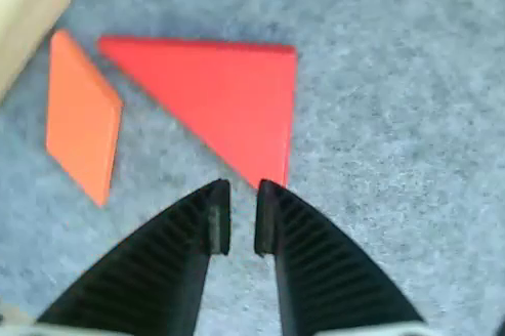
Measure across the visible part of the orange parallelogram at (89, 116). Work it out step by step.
True span ≈ 2.8 cm
Endpoints: (47, 115), (120, 118)
Span in pixels = sqrt((120 - 47)^2 + (118 - 115)^2) = 73 px
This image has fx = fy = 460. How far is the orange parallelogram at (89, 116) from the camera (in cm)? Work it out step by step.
Distance = focal length * true span / span in pixels = 460 * 2.8 / 73 = 17.6 cm
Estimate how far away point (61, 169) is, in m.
0.196
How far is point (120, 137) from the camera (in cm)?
18.6
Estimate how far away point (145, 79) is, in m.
0.168
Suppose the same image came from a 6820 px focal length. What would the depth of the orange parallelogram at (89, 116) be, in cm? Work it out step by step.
Distance = focal length * true span / span in pixels = 6820 * 2.8 / 73 = 261.6 cm
